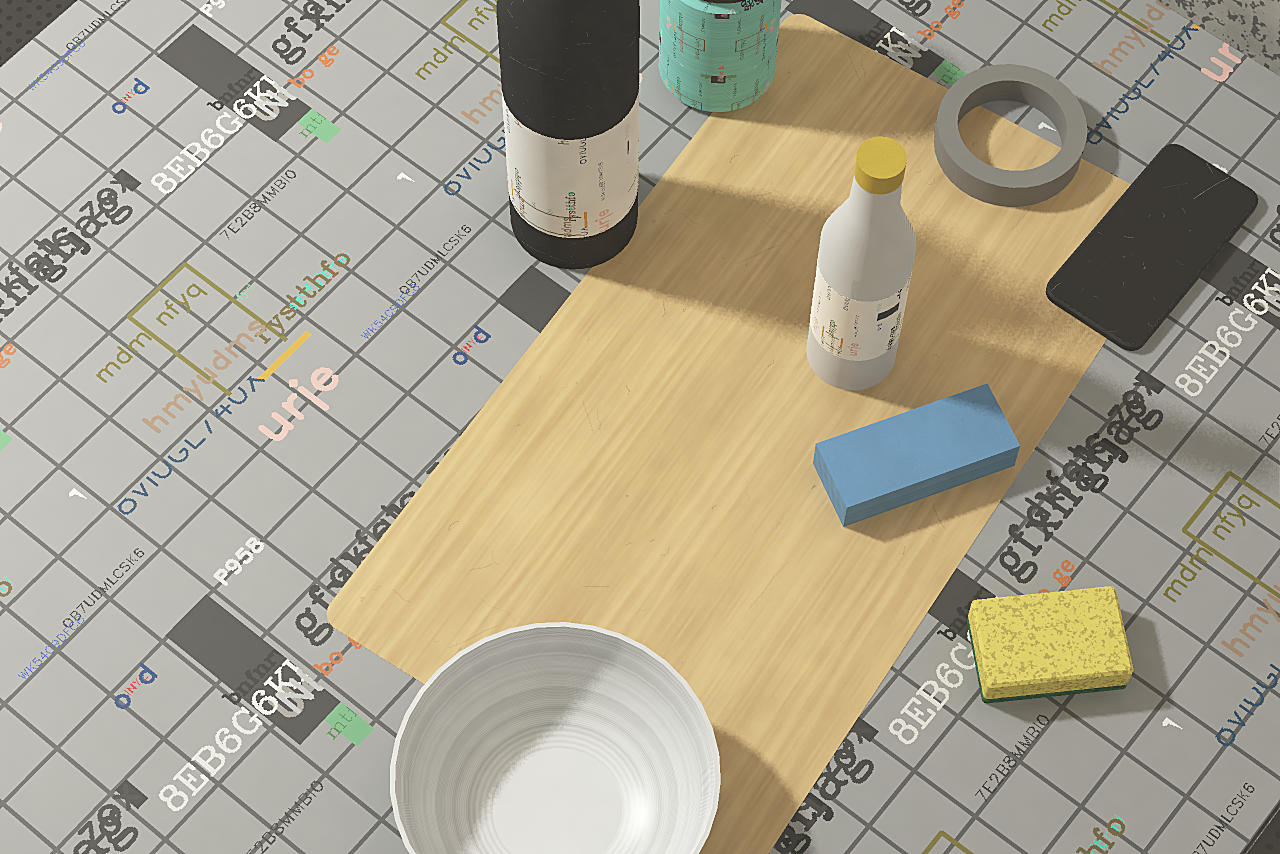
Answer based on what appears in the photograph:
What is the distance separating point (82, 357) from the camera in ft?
5.71

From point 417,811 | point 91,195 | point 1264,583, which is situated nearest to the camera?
point 417,811

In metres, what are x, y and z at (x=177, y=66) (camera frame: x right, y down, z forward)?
(-0.330, -0.257, 1.853)

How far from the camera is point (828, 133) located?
1829mm

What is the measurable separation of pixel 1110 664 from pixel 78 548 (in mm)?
659

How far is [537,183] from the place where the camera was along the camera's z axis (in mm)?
1692

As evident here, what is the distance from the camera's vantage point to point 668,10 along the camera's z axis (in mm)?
1762

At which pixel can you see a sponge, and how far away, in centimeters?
(1049, 644), 161.5 centimeters

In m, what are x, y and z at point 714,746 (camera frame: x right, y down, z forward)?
(0.044, 0.190, 1.542)

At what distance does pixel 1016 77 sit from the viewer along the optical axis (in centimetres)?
182.4

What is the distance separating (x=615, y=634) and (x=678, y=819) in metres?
0.12

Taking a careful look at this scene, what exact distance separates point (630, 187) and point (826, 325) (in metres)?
0.17

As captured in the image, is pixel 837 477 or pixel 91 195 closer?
pixel 837 477

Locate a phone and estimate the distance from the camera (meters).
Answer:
(1151, 247), 1.777 meters

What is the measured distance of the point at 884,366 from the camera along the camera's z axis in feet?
5.64

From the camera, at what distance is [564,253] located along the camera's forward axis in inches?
69.20

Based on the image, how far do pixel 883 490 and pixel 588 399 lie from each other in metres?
0.21

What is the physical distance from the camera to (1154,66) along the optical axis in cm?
185.9

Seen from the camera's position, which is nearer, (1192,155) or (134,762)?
(134,762)
